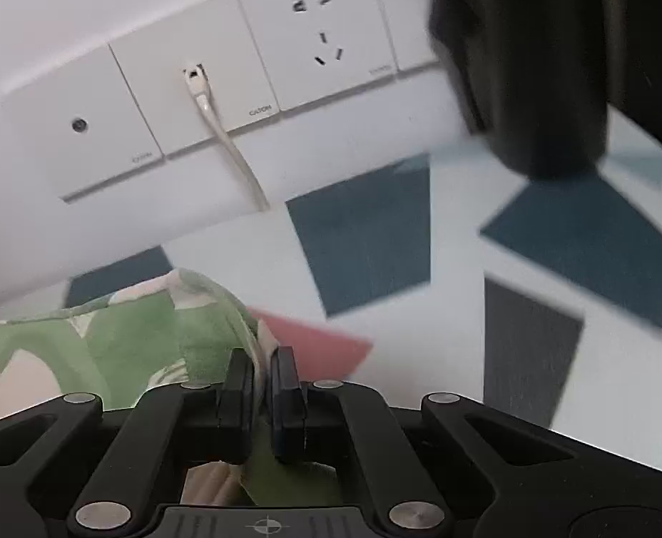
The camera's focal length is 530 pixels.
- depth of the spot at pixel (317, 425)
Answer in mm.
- About 94 millimeters
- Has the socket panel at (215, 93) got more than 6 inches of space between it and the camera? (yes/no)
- Yes
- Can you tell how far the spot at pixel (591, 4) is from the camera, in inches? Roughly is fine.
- About 9 inches
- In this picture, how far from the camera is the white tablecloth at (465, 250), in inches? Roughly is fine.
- About 11 inches
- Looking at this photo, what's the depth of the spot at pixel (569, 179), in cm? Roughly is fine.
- About 29 centimeters
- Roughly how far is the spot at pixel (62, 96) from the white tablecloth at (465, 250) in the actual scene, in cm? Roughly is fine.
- About 24 centimeters
